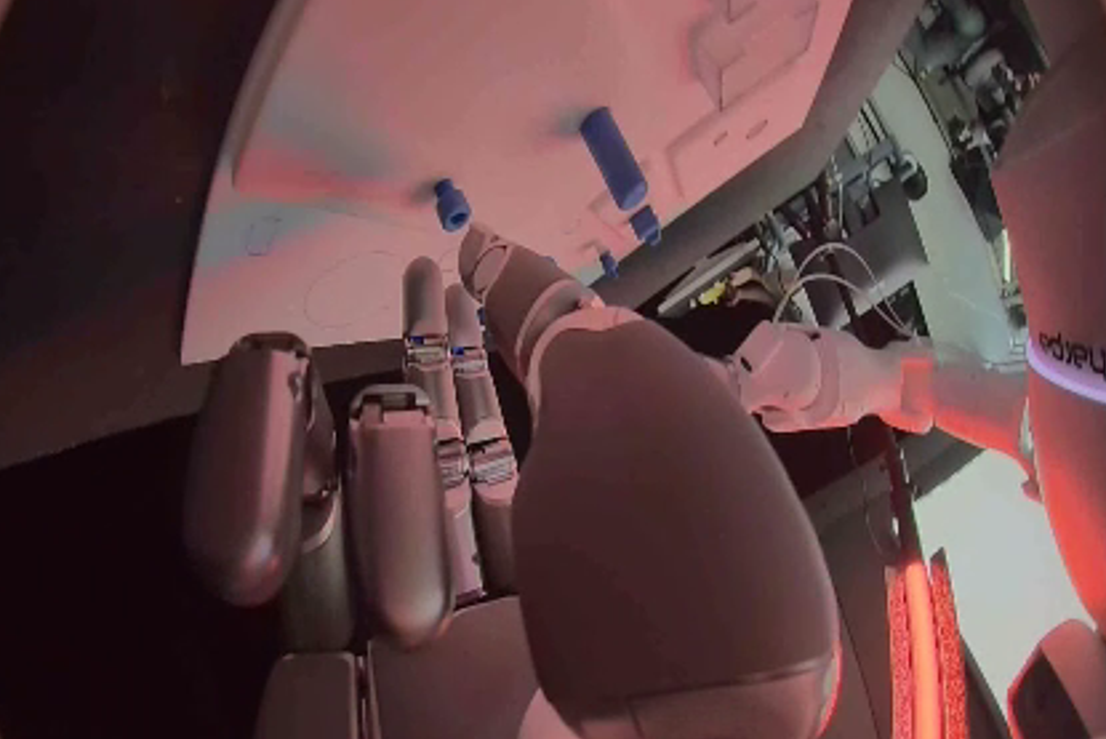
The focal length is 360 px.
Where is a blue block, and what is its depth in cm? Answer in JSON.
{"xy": [614, 158], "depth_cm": 13.9}
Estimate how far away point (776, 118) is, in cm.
24.6
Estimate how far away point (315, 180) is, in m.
0.10
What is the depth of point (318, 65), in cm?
7.4
